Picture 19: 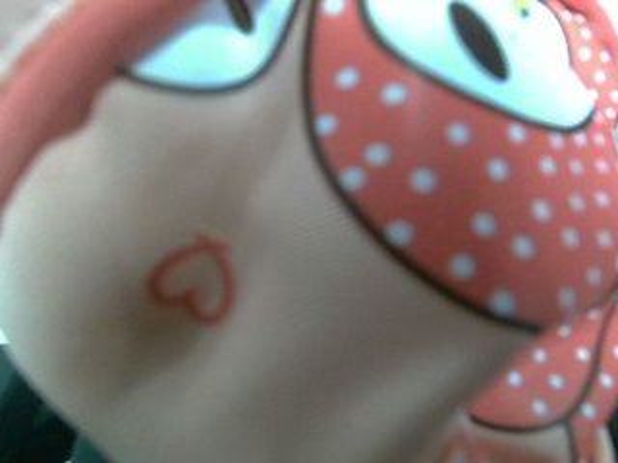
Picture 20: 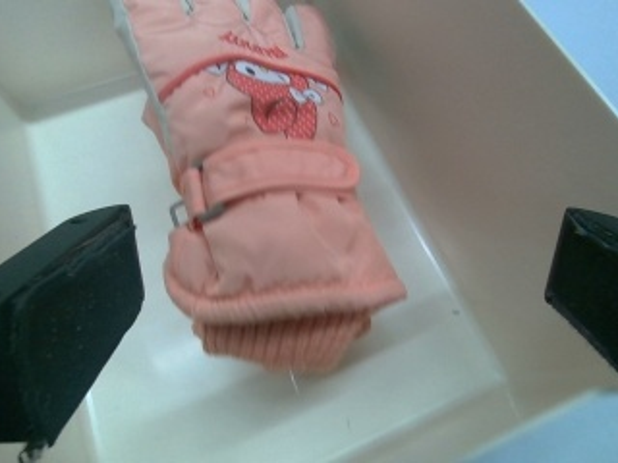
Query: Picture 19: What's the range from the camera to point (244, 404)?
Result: about 5.4 cm
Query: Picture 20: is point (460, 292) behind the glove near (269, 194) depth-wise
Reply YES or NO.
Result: YES
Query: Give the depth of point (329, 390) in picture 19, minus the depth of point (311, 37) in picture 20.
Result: -16.4 cm
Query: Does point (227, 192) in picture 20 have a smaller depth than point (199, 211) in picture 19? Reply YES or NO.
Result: NO
